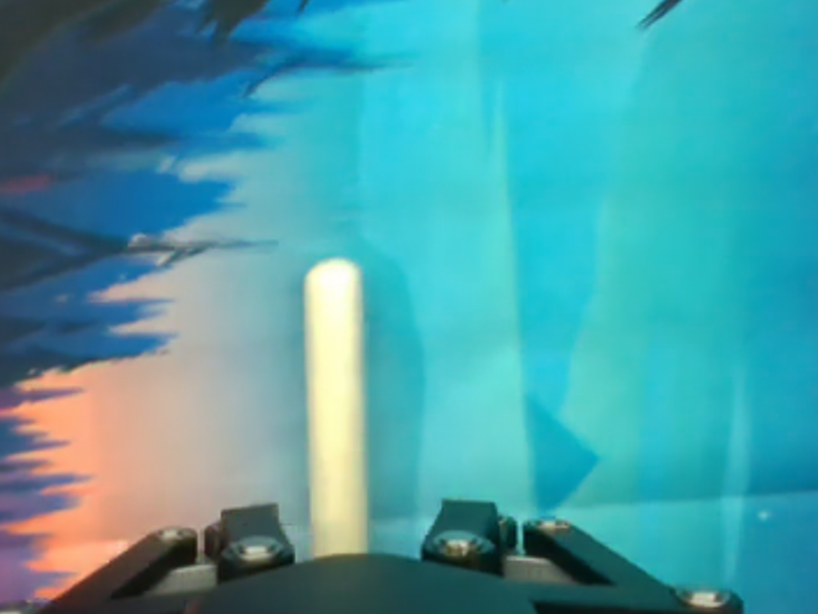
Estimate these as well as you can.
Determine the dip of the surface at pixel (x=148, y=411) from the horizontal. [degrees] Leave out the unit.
0
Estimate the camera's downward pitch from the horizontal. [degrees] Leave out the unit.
84
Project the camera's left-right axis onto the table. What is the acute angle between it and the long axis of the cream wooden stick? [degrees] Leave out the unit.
89
